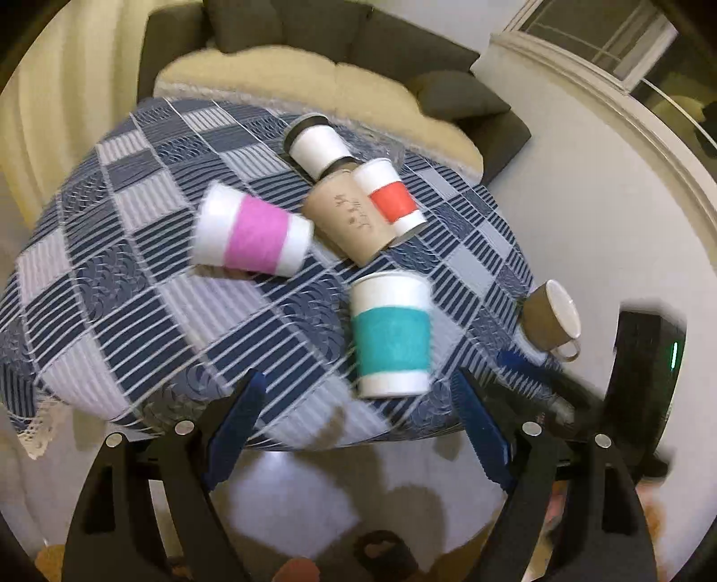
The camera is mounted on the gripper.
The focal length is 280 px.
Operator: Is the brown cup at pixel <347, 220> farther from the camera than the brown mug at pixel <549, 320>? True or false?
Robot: False.
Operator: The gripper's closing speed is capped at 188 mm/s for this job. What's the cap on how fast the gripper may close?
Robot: 188 mm/s.
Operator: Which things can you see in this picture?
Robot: I can see several cups, a mug, a table with a patterned cloth, a sofa with cushions, a curtain, a window and a gripper.
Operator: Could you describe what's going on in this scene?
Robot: A gripper is reaching toward a table covered with a patterned cloth, where several cups are standing or lying around. Behind the table is a dark sofa with a pale yellow covering, and a plain light wall runs along the right side.
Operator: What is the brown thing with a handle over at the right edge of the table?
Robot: A mug.
